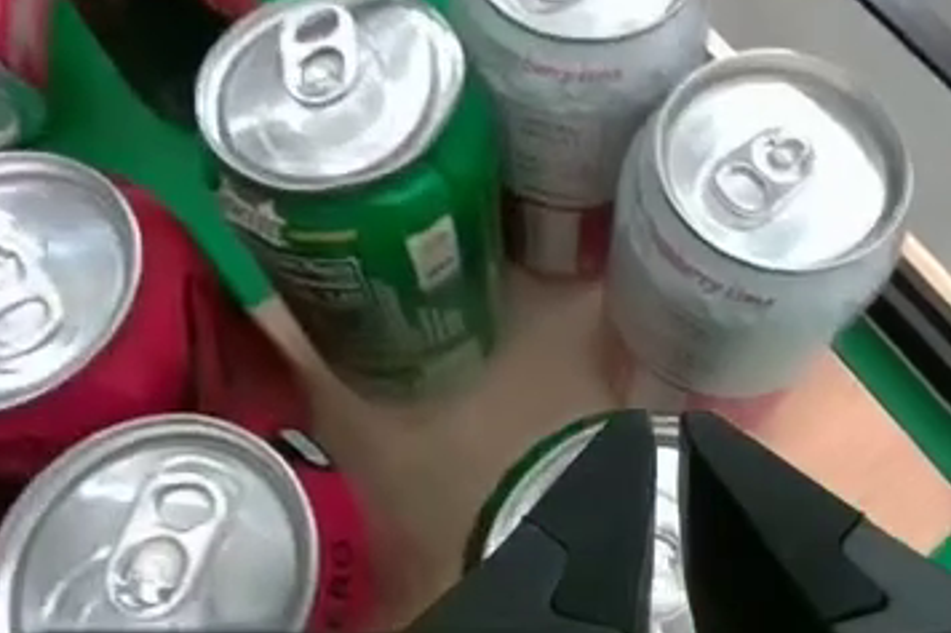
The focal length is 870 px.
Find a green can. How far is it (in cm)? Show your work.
Position in the image: (356, 193)
Endpoints: (240, 234), (493, 154)
Span in pixels = sqrt((493 - 240)**2 + (234 - 154)**2) = 265 px
Actual span ~ 5.7 cm
Distance = focal length * actual span / span in pixels = 870 * 5.7 / 265 = 18.7 cm
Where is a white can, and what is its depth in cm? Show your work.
Position in the image: (768, 177)
Endpoints: (618, 216), (896, 254)
Span in pixels = sqrt((896 - 618)**2 + (254 - 216)**2) = 281 px
Actual span ~ 5.9 cm
Distance = focal length * actual span / span in pixels = 870 * 5.9 / 281 = 18.3 cm
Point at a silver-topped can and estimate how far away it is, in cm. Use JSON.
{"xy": [166, 535], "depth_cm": 14.9}
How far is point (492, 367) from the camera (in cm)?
28.7
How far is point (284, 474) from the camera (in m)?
0.152
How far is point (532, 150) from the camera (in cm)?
22.3
